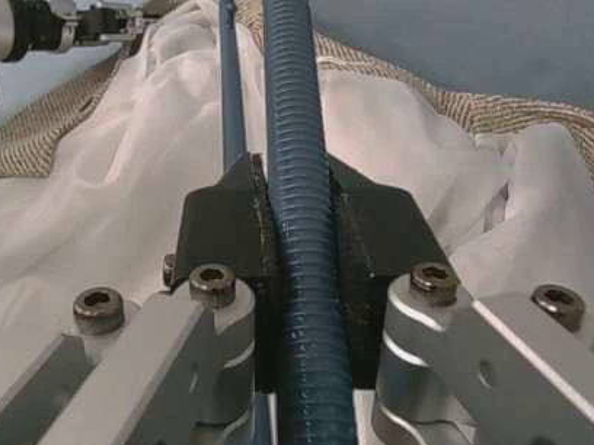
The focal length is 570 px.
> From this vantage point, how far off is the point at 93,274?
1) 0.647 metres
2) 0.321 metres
2
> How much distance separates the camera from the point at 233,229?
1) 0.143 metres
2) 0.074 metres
1
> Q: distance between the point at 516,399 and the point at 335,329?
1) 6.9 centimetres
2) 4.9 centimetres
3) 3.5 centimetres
2
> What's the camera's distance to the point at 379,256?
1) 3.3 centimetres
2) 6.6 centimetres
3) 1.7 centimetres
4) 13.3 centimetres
4
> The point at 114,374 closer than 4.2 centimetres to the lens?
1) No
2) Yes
1
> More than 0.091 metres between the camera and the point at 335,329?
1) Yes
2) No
1
